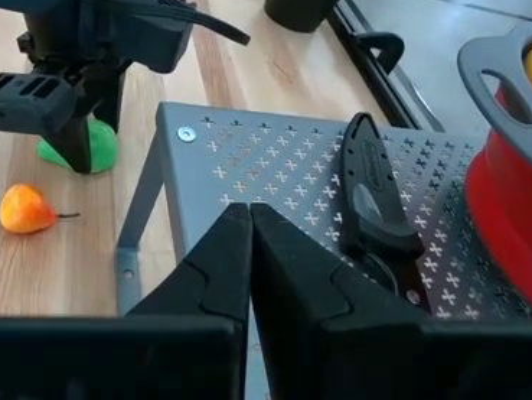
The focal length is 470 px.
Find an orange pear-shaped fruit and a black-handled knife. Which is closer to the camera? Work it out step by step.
Orange pear-shaped fruit: pixel (26, 212), depth: about 30.1 cm
Black-handled knife: pixel (379, 238), depth: about 19.7 cm
Comparison: 19.7 < 30.1
Closer to the camera: black-handled knife
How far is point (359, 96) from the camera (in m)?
0.576
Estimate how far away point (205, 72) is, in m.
0.508
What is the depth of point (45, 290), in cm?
29.1
